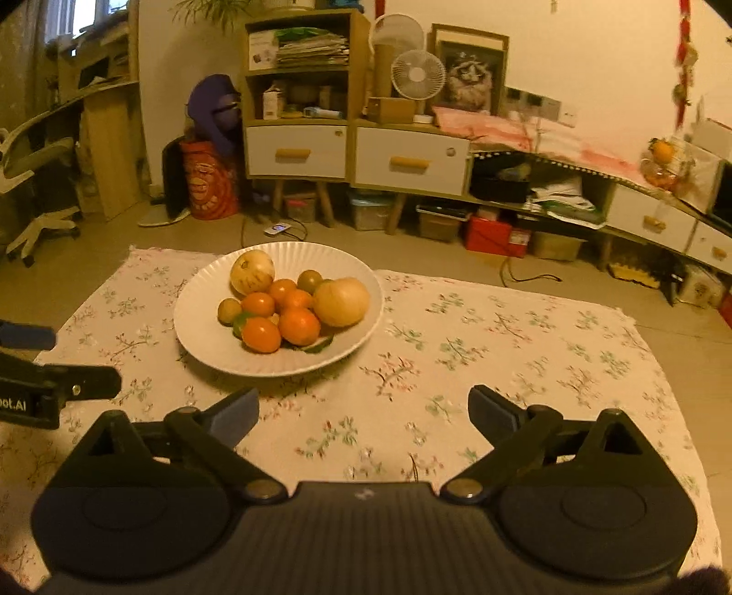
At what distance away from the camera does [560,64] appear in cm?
88.2

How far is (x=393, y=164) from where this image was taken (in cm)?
103.7

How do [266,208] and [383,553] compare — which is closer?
[383,553]

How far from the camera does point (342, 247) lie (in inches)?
45.30

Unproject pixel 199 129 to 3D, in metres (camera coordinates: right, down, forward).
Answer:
(-0.635, -0.704, 1.072)

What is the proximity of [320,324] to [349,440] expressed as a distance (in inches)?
4.75

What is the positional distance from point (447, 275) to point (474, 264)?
139 mm

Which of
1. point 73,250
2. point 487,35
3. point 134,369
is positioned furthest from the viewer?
point 73,250

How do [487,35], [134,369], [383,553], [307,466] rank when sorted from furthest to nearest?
[487,35] → [134,369] → [307,466] → [383,553]

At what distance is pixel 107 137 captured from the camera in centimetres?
119.2

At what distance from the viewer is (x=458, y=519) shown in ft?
0.149

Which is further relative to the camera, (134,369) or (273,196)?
(273,196)

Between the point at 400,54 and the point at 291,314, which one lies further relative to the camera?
the point at 400,54

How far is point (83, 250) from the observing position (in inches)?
45.59

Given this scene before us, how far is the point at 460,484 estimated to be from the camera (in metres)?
0.056

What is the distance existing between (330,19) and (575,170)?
0.978 meters

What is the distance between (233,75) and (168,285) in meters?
1.233

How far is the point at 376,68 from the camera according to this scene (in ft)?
3.110

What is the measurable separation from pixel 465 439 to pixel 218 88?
1375 mm

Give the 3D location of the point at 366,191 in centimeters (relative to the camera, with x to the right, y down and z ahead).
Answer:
(1.1, -43.2, 118.3)

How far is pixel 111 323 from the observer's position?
0.334m

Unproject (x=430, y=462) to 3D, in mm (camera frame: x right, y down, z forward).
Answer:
(51, 115, 238)

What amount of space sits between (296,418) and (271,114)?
1103 mm
